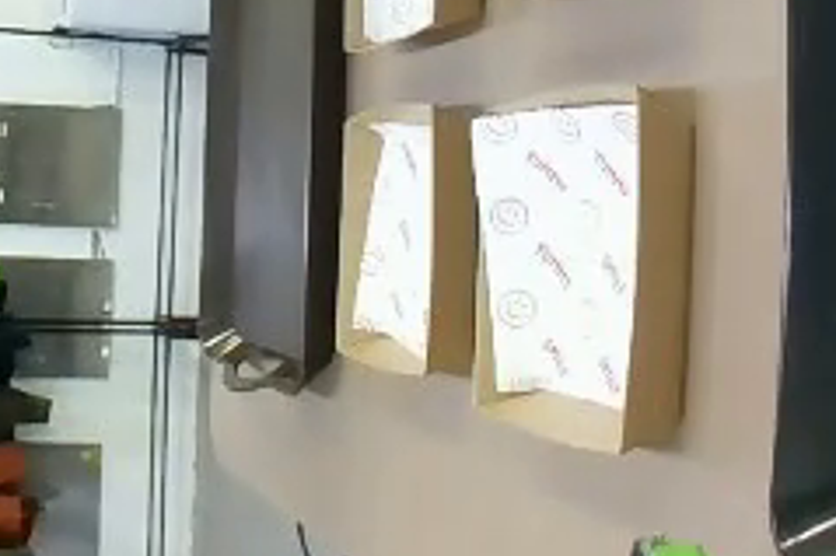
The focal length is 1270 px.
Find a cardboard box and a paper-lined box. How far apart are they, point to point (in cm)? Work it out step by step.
Cardboard box: at (648, 414), depth ≈ 48.1 cm
Paper-lined box: at (585, 169), depth ≈ 51.6 cm
Offset across the image ≈ 9.9 cm
Depth offset = 51.6 - 48.1 = 3.5 cm
Distance = √(offset across the image² + depth offset²) = √(9.9² + 3.5²) = 10.5 cm
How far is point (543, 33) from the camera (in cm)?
60.0
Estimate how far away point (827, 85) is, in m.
0.381
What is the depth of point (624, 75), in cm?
53.2
